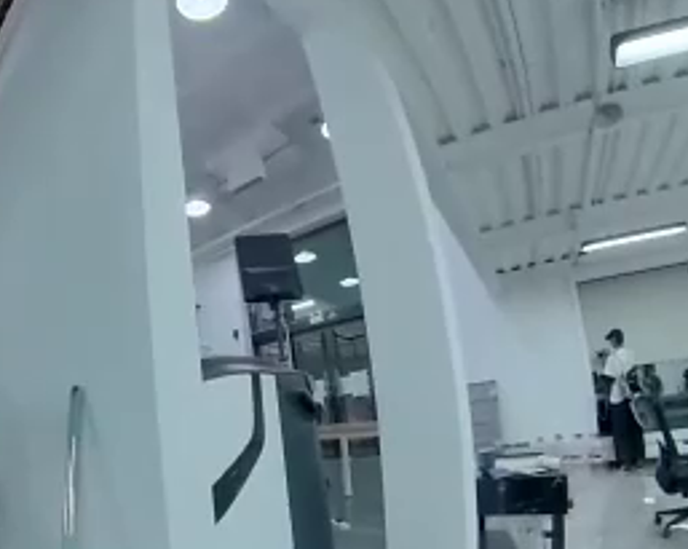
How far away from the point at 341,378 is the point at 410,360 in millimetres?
6482

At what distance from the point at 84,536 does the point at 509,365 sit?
20.802 ft

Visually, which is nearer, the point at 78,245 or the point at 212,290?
the point at 78,245

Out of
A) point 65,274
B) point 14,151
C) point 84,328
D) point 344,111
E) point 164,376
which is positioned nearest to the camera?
point 164,376

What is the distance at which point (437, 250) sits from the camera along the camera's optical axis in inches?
52.34

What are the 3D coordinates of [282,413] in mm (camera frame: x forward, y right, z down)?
(1106, -162, 390)

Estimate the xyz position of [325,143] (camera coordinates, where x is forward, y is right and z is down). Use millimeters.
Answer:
(7063, -248, -2175)

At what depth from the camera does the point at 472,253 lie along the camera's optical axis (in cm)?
477.5

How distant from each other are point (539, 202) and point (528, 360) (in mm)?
2653

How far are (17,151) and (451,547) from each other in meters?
1.66

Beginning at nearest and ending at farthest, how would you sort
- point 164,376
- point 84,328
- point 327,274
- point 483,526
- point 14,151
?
point 164,376, point 84,328, point 14,151, point 483,526, point 327,274

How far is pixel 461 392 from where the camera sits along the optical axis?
1.20 meters

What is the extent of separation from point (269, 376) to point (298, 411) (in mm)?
164

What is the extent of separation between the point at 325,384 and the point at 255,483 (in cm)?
684.6

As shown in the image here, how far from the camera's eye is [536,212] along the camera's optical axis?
177.65 inches

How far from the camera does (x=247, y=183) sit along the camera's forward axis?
6.78 m

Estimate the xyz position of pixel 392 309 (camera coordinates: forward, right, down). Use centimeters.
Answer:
(128.5, 14.6, 10.2)

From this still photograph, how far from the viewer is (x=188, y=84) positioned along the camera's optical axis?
5.09 m

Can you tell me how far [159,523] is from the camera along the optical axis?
42.9cm

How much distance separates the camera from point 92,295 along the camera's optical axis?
1.938 ft

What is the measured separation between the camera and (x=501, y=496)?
1484 millimetres

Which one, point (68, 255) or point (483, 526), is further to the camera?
point (483, 526)

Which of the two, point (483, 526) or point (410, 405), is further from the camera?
point (483, 526)
